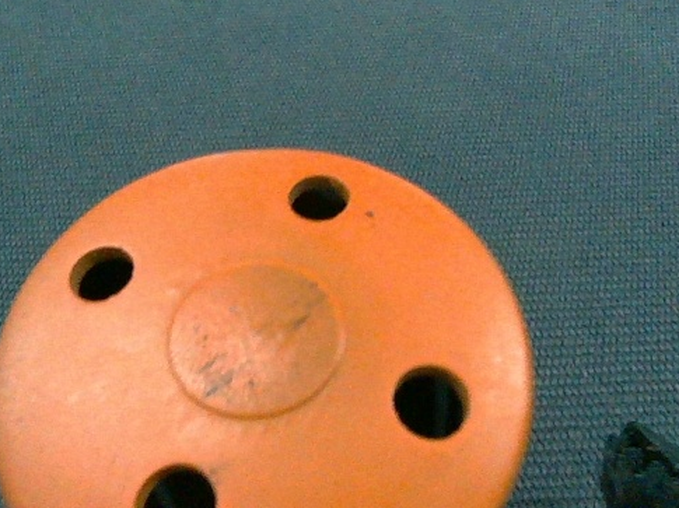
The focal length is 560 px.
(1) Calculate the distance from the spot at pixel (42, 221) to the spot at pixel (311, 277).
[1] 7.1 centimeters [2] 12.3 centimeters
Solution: 2
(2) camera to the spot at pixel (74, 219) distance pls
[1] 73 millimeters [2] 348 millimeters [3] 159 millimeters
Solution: 3
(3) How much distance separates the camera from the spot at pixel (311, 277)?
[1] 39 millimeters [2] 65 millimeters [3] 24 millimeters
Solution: 2
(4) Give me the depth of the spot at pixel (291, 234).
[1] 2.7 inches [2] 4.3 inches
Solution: 1
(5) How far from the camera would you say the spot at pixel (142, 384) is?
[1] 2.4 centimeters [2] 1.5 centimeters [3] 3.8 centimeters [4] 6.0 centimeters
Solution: 4
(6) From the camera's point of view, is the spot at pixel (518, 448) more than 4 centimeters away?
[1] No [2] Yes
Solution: 2
